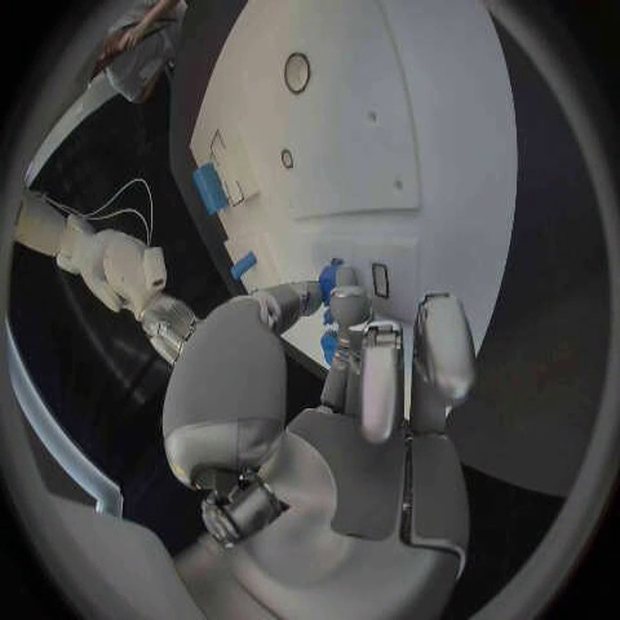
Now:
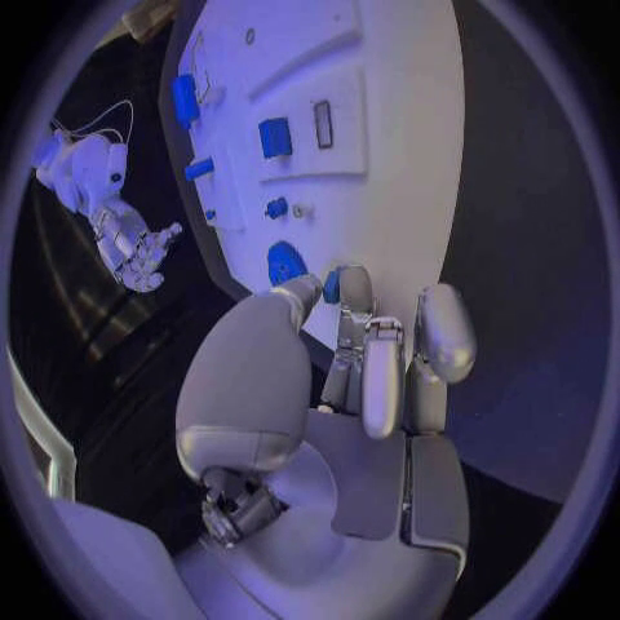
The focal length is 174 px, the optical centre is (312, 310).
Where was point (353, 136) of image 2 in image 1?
[407, 293]
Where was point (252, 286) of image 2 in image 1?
[300, 347]
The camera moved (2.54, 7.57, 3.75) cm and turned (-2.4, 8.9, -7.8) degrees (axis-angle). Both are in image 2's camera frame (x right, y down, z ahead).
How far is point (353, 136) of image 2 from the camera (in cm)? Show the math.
Same point in image 1: (407, 293)
Lens distortion: too large to triangulate
Depth ≈ 8.1 cm
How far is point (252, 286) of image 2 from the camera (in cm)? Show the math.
Same point in image 1: (300, 347)
Lens distortion: too large to triangulate
Depth ≈ 31.4 cm
